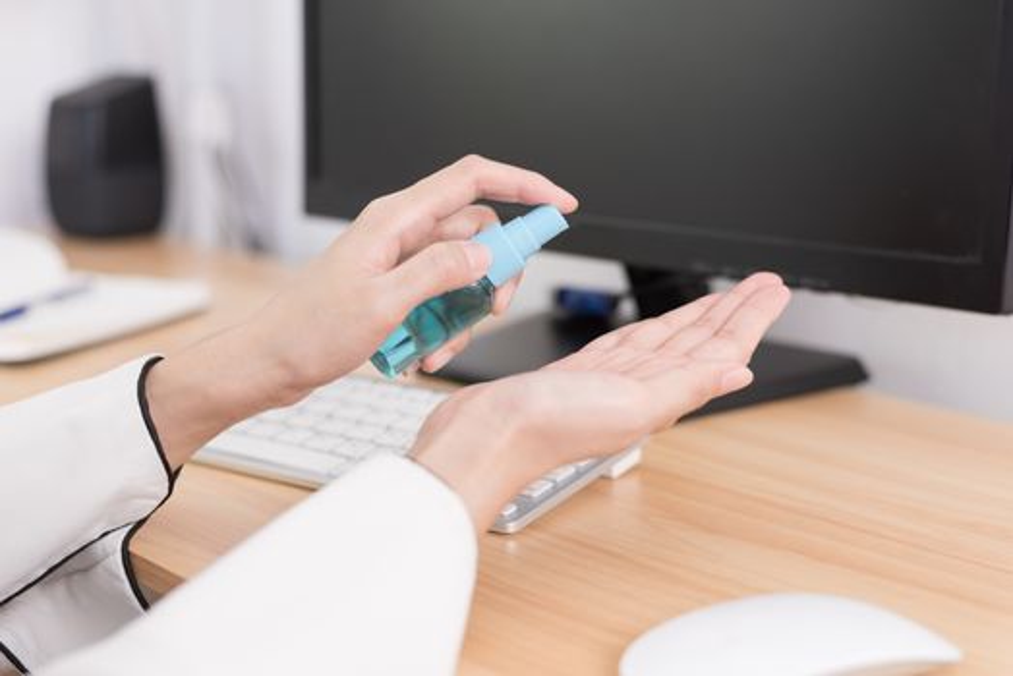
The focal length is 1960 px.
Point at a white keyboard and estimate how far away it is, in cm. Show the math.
Pixel: (368, 433)
Endpoints: (217, 437), (635, 464)
Size in the image = sqrt((635 - 217)**2 + (464 - 437)**2) = 419 px
Actual size ~ 22.7 cm
Distance = focal length * actual size / size in the image = 1960 * 22.7 / 419 = 106.2 cm
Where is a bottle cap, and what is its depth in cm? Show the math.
Pixel: (519, 240)
Endpoints: (486, 273), (557, 211)
Size in the image = sqrt((557 - 486)**2 + (273 - 211)**2) = 94 px
Actual size ~ 4.7 cm
Distance = focal length * actual size / size in the image = 1960 * 4.7 / 94 = 98.0 cm
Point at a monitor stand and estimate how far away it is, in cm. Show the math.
Pixel: (652, 302)
Endpoints: (478, 337), (861, 364)
Size in the image = sqrt((861 - 478)**2 + (364 - 337)**2) = 384 px
Actual size ~ 23.8 cm
Distance = focal length * actual size / size in the image = 1960 * 23.8 / 384 = 121.5 cm
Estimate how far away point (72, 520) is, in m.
0.956
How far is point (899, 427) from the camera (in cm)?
112.3
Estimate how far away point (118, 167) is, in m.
1.610
